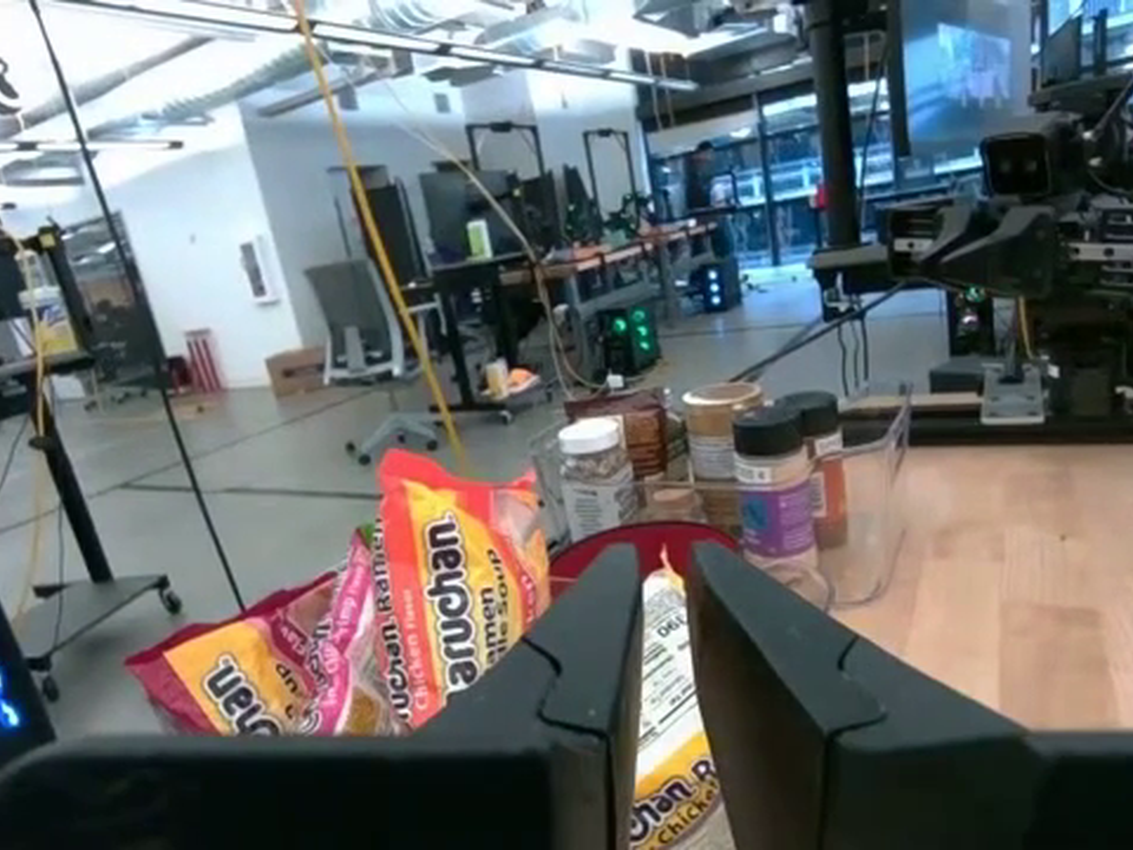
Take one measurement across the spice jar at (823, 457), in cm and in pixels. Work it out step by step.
Actual size ≈ 10.2 cm
Edge pixels: (805, 393), (847, 541)
Size in pixels = √((847 − 805)² + (541 − 393)²) = 154 px
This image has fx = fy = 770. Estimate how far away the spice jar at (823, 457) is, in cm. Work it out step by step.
Distance = focal length × actual size / size in pixels = 770 × 10.2 / 154 = 51.0 cm
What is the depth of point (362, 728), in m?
0.29
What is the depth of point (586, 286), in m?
5.26
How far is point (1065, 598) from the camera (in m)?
0.44
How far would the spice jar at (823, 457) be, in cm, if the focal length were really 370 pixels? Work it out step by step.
Distance = focal length × actual size / size in pixels = 370 × 10.2 / 154 = 24.5 cm
